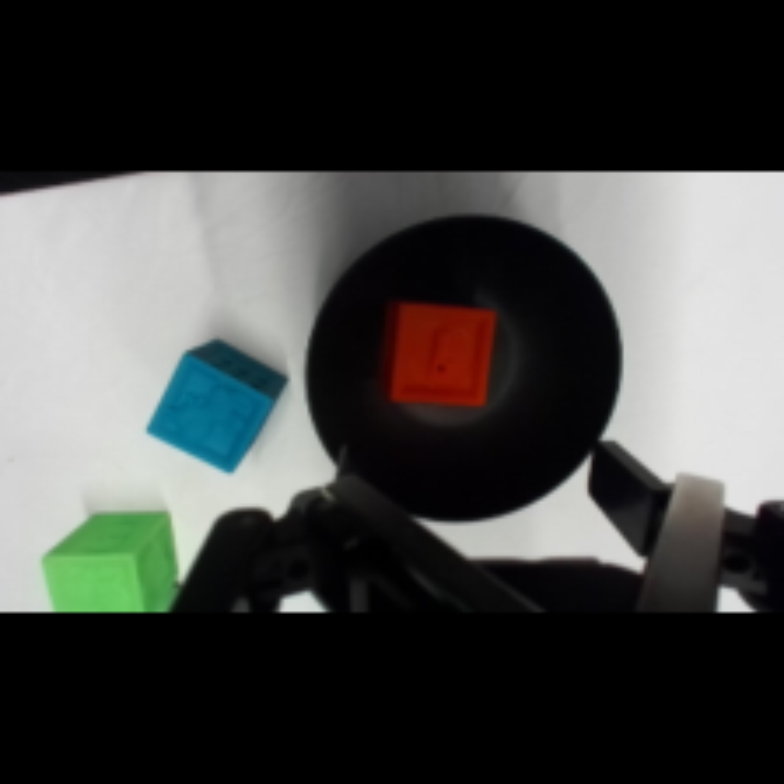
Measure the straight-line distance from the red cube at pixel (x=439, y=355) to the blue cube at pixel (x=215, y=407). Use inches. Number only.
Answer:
5.2
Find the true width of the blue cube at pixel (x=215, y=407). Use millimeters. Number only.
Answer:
55
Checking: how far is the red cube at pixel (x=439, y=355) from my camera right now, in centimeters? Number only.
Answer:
23.1
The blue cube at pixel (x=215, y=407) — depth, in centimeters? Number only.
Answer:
24.5
